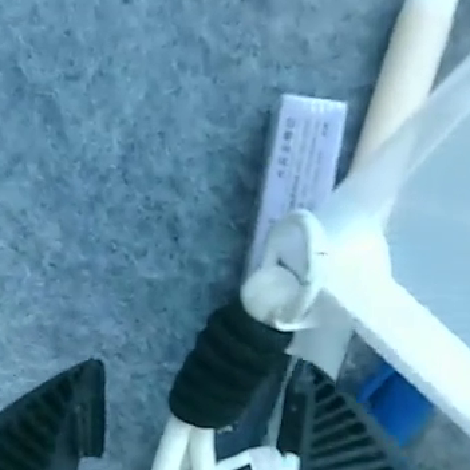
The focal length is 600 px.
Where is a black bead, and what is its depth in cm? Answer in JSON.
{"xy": [228, 359], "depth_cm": 12.8}
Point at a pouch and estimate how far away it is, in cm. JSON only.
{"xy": [466, 224], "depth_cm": 14.9}
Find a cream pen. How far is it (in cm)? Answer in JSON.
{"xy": [406, 38], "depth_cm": 14.4}
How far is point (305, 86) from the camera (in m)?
0.15
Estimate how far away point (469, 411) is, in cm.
11.3
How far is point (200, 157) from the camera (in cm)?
15.7
